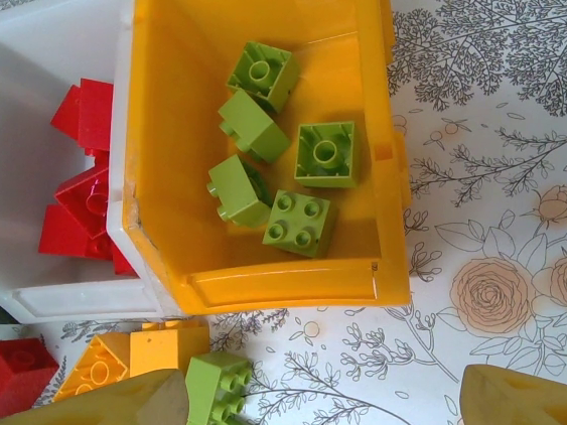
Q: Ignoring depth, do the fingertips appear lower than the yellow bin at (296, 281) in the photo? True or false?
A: True.
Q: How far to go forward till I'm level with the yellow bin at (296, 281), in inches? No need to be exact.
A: Around 4in forward.
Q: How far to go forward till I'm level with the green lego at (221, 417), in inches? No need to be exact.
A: Around 3in forward.
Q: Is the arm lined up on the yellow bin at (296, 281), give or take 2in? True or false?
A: True.
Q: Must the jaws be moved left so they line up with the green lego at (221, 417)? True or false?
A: True.
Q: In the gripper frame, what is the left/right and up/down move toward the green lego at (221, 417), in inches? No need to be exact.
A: The gripper should go 2in left and 4in down.
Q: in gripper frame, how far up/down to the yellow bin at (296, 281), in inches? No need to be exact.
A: Move 1in down.
